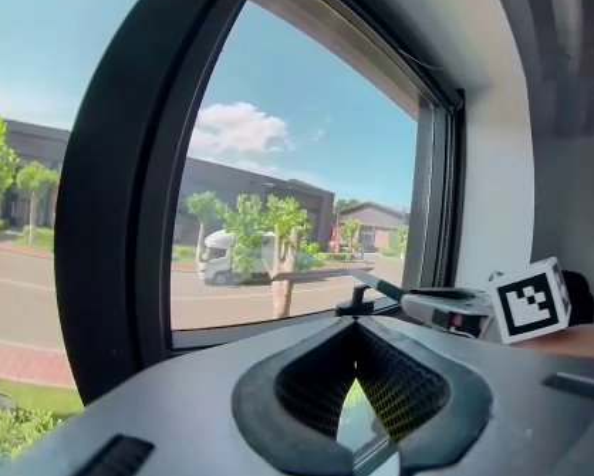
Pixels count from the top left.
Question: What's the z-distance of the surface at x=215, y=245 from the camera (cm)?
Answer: 37.8 cm

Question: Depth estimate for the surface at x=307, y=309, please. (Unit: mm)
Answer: 505 mm

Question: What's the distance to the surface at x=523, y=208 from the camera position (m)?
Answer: 0.451 m

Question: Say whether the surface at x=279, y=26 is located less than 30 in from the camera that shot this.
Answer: yes

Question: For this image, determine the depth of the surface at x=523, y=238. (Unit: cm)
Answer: 45.4 cm

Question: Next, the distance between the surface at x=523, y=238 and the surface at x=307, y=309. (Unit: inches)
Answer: 28.1 in

